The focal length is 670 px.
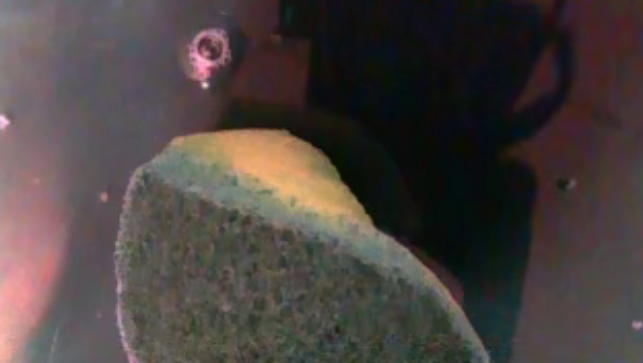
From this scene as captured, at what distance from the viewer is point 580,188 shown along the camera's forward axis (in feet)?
0.340

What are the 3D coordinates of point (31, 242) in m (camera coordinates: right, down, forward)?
(-0.050, 0.010, 0.110)

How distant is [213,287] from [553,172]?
56 millimetres

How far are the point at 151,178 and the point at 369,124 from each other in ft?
0.120

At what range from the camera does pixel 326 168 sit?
9.8 centimetres

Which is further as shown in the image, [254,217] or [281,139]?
[281,139]

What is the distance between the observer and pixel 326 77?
0.102 m

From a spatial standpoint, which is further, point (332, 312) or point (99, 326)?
point (99, 326)

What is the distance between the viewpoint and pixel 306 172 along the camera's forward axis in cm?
8.9

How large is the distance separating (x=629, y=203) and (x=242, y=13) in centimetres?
6.4

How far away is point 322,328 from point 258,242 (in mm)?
12

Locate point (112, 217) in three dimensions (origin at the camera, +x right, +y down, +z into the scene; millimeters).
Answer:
(-35, 6, 109)

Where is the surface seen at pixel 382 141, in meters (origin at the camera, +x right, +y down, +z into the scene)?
(0.009, -0.006, 0.104)

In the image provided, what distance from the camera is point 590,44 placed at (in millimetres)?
99

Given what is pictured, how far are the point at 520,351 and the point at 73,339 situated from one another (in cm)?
7.7

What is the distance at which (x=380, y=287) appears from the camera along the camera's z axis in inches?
2.93

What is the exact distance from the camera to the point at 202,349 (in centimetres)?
7.6

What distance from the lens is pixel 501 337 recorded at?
110 millimetres

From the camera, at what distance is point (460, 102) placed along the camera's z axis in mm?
102

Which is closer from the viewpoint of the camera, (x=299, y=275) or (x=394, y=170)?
(x=299, y=275)
